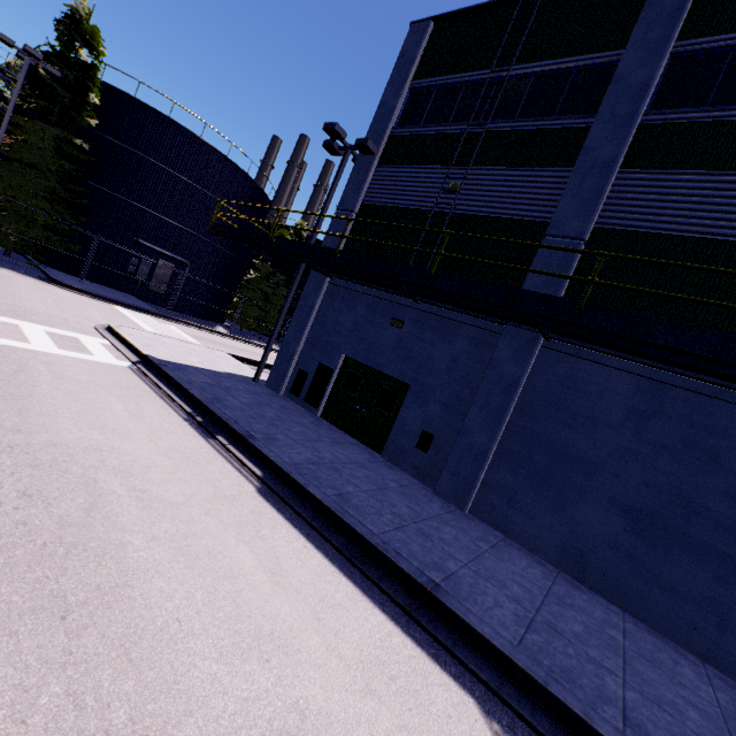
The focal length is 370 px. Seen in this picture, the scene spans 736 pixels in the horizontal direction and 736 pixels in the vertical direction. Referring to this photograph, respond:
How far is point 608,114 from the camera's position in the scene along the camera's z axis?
9.31 metres

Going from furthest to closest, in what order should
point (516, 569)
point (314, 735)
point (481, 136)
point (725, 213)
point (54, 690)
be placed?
point (481, 136), point (725, 213), point (516, 569), point (314, 735), point (54, 690)

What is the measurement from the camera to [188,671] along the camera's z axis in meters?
3.18

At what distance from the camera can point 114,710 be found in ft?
8.87

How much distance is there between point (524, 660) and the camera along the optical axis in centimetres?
467

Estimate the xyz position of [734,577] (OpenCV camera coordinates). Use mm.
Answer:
(6691, 3834, 6723)

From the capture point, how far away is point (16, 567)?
3.46 meters

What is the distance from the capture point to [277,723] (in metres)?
3.06

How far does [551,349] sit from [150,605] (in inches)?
360

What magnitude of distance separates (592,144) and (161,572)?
41.0ft

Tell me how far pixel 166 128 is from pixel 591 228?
2768cm

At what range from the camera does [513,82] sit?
11.4m

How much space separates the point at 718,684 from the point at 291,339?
1359 centimetres

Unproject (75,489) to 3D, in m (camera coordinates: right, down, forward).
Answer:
(-3.83, 1.59, 4.82)

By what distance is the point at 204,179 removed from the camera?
26.8m

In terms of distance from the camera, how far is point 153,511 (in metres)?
5.02

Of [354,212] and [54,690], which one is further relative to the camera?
[354,212]

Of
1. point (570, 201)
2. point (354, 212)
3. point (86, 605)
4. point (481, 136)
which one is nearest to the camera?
point (86, 605)

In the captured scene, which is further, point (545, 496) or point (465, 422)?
point (465, 422)

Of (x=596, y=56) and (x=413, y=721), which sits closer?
(x=413, y=721)

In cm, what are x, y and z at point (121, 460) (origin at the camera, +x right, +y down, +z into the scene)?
(-395, 148, 590)

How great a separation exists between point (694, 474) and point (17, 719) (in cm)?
1004

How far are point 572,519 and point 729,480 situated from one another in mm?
2911
